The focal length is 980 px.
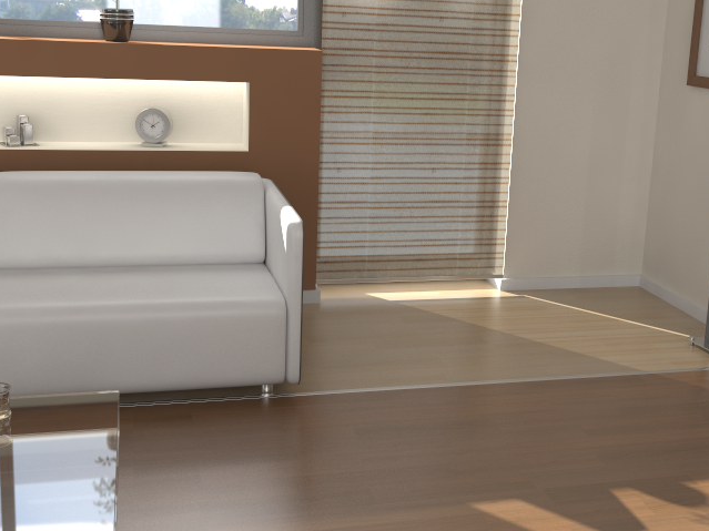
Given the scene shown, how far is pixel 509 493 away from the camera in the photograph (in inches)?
116

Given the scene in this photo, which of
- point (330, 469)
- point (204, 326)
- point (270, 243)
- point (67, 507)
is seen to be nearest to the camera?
point (67, 507)

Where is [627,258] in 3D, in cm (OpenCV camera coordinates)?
(146, -3, 520)

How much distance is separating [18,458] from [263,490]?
2.49 feet

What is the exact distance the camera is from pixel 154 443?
324cm

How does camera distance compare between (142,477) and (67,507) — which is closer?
(67,507)

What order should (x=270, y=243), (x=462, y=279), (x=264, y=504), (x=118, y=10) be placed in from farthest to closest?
(x=462, y=279) → (x=118, y=10) → (x=270, y=243) → (x=264, y=504)

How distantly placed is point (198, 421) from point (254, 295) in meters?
0.47

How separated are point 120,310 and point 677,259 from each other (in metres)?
2.85

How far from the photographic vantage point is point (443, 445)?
3.27 meters

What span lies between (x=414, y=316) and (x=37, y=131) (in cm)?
192

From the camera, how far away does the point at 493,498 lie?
115 inches

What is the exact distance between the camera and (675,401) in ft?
12.1

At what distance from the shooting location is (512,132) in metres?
4.86

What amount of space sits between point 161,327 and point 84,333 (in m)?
0.25

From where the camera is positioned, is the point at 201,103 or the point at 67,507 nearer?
the point at 67,507

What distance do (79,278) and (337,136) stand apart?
1505 millimetres

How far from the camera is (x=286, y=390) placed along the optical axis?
145 inches

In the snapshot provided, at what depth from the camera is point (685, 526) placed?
9.14 ft

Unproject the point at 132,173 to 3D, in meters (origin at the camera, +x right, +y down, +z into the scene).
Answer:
(-0.89, -0.37, 4.00)

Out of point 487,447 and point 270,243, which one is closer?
point 487,447

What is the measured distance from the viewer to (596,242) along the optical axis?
16.9 ft

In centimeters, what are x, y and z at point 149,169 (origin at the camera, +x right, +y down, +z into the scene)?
(-91, -43, 446)
